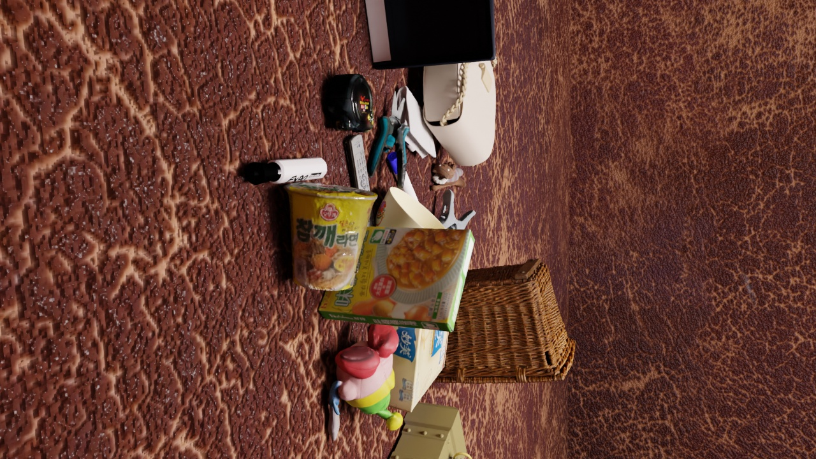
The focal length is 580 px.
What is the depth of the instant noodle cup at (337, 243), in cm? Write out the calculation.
Opposite edges: (330, 184), (330, 290)
Actual size ≈ 11.6 cm
Apparent size = 290 - 184 = 106 px
Distance = focal length × actual size / apparent size = 580 × 11.6 / 106 = 63.5 cm
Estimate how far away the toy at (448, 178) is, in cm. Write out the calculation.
Opposite edges: (431, 177), (464, 177)
Actual size ≈ 6.1 cm
Apparent size = 464 - 431 = 33 px
Distance = focal length × actual size / apparent size = 580 × 6.1 / 33 = 107.2 cm
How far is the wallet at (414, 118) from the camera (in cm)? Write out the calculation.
Opposite edges: (400, 88), (435, 157)
Actual size ≈ 12.5 cm
Apparent size = √((435 - 400)² + (157 - 88)²) = 77 px
Distance = focal length × actual size / apparent size = 580 × 12.5 / 77 = 94.2 cm
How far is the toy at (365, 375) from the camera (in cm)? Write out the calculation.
Opposite edges: (383, 325), (390, 430)
Actual size ≈ 13.6 cm
Apparent size = √((390 - 383)² + (430 - 325)²) = 105 px
Distance = focal length × actual size / apparent size = 580 × 13.6 / 105 = 75.1 cm
